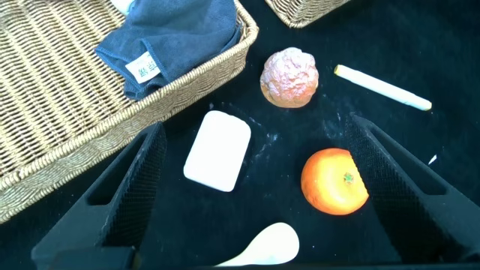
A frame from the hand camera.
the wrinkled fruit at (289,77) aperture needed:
7 cm
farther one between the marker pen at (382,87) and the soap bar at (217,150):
The marker pen
